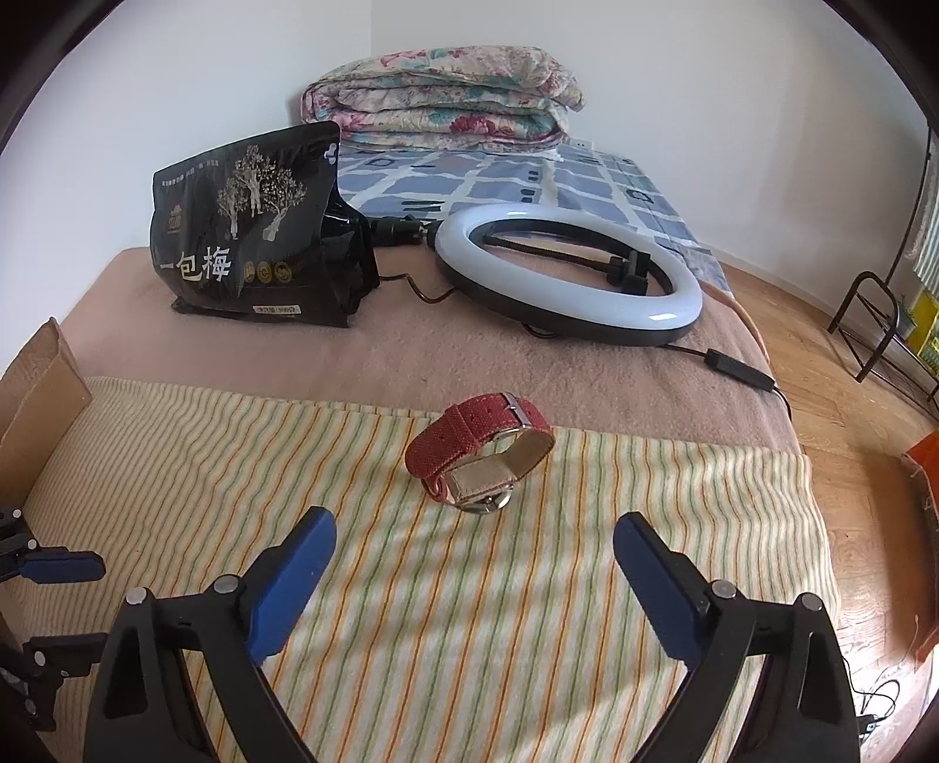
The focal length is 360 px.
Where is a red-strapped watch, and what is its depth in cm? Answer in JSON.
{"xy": [441, 456], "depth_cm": 13.4}
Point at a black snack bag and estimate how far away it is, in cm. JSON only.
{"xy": [256, 234], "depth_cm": 20.7}
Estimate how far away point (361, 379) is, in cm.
21.8
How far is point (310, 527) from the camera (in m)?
0.091
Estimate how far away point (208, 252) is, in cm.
22.1
